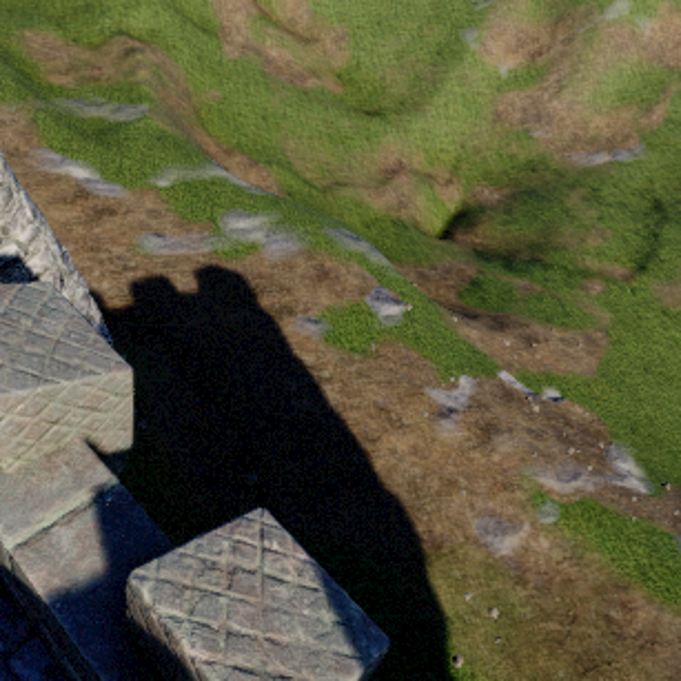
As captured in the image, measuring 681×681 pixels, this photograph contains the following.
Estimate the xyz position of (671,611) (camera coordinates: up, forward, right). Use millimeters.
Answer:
(-7604, 20694, 9329)

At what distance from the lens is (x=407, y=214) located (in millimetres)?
40696

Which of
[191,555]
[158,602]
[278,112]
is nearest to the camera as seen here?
[158,602]

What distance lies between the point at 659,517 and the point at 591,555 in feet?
12.2

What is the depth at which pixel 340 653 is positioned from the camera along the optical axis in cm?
466

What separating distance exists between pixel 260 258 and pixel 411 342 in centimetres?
671

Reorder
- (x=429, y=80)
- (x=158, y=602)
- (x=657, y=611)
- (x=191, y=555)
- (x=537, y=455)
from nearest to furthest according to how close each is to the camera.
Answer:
(x=158, y=602) → (x=191, y=555) → (x=657, y=611) → (x=537, y=455) → (x=429, y=80)

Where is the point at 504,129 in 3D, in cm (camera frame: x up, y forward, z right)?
(1394, 4645, 1074)

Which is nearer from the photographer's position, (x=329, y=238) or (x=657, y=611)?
(x=657, y=611)

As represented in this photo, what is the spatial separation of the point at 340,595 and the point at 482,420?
65.9ft

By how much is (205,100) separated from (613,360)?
82.5ft

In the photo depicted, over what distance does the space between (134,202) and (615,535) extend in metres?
21.2

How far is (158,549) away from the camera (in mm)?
5536

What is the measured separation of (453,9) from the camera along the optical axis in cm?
4950

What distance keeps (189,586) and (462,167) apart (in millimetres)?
43599

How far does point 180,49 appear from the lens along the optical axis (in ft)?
129

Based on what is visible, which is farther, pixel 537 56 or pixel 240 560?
pixel 537 56

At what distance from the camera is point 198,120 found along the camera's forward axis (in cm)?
3705

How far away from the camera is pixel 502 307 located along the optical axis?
3396cm

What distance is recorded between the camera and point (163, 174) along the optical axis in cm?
2997

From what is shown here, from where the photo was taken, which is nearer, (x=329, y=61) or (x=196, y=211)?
(x=196, y=211)

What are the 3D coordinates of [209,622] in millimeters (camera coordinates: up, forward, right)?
(-1695, 4342, -797)

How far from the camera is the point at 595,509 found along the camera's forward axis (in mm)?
22976
